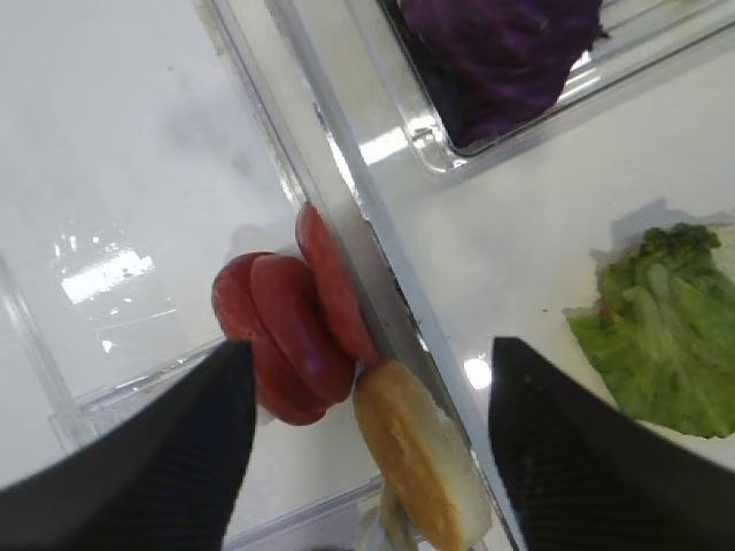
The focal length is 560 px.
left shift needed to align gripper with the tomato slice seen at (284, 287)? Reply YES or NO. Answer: YES
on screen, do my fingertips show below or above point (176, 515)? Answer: Above
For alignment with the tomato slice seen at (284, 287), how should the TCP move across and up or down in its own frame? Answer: Left 4 centimeters, down 3 centimeters
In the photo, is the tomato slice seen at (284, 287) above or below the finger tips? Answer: Above
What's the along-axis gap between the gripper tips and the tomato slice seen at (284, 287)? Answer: About 11 centimeters
